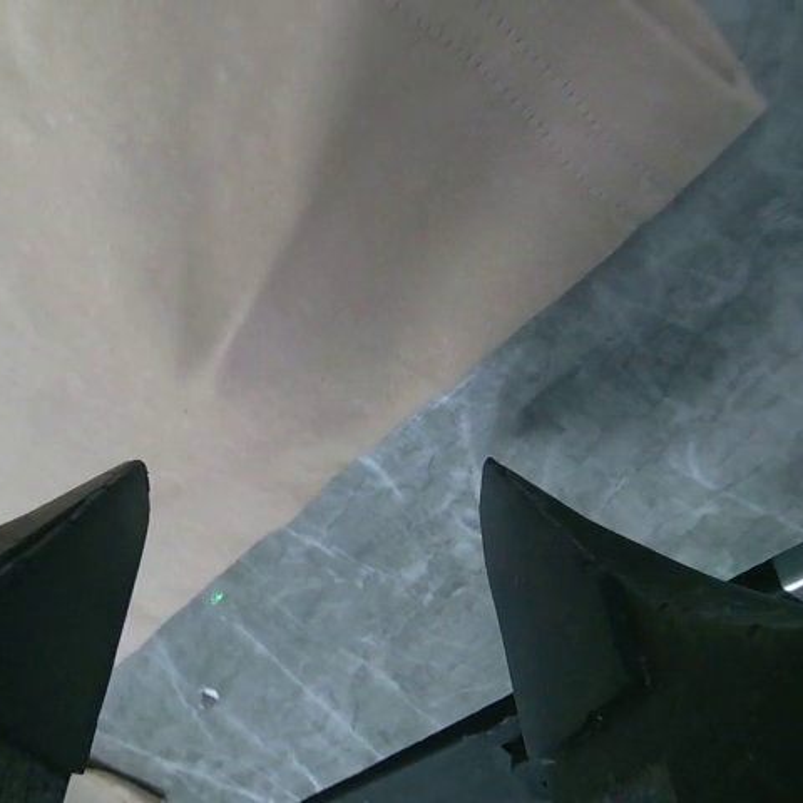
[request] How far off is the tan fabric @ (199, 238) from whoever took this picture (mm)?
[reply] 144 millimeters
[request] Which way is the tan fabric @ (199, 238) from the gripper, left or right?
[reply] left
